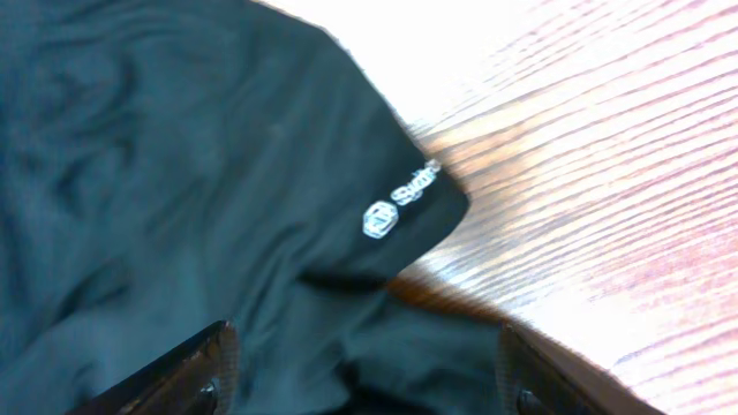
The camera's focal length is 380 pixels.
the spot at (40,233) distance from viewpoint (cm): 25
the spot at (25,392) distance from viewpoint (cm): 28
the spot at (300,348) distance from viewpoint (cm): 24
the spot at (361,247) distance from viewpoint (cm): 22
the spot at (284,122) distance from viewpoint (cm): 21
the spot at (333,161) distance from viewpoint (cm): 21
